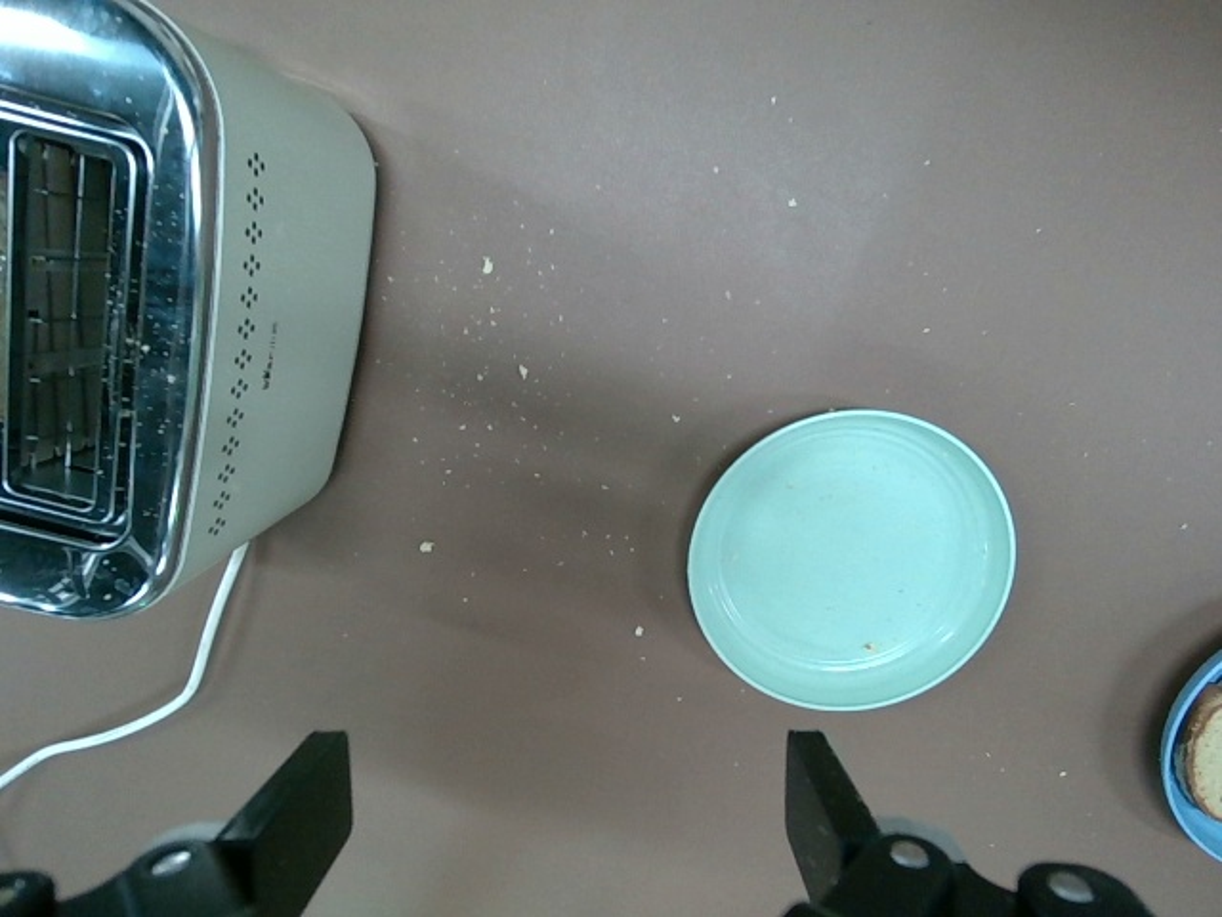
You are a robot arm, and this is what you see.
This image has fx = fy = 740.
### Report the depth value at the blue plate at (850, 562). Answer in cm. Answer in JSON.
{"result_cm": 47.1}

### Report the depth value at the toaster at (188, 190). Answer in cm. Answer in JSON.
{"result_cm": 26.2}

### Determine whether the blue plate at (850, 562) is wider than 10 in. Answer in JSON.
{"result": false}

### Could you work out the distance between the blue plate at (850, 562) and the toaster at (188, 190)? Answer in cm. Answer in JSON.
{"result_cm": 40.1}

